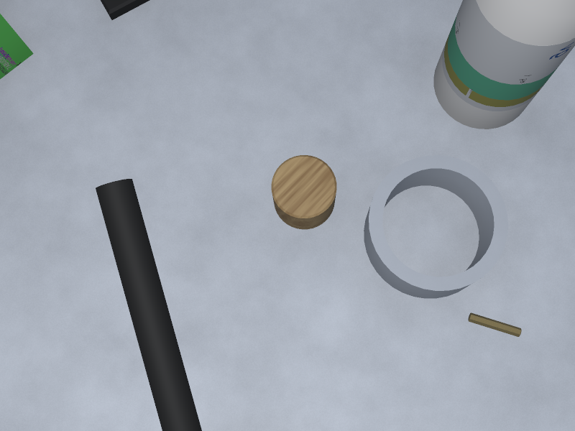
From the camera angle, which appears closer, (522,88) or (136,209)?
(136,209)

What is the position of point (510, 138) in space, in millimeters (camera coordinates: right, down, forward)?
(170, -59, 592)

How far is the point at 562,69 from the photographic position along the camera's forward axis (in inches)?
23.72

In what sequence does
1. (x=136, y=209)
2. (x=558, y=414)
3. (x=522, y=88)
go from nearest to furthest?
(x=136, y=209) < (x=522, y=88) < (x=558, y=414)

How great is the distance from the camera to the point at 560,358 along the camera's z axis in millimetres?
556

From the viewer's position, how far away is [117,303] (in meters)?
0.57

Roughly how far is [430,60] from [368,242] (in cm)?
16.0

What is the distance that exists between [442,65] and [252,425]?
0.29 meters

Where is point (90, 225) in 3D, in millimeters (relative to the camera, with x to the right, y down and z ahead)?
(-149, 8, 586)

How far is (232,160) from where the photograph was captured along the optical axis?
59.4 centimetres

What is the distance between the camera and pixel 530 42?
445 millimetres

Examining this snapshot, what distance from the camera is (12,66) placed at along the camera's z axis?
61.0 cm

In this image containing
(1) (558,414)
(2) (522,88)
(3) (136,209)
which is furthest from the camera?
(1) (558,414)

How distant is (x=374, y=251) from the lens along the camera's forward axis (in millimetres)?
537

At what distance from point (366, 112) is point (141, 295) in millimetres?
248

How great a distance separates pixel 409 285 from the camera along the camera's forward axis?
1.734ft

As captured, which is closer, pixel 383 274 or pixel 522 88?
pixel 522 88

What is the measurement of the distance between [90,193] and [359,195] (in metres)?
0.20

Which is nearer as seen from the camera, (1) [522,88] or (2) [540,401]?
(1) [522,88]

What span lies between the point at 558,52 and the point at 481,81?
63 millimetres

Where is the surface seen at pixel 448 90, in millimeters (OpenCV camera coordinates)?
(118, -91, 567)

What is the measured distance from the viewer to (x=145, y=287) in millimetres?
440

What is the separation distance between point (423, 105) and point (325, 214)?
0.12m
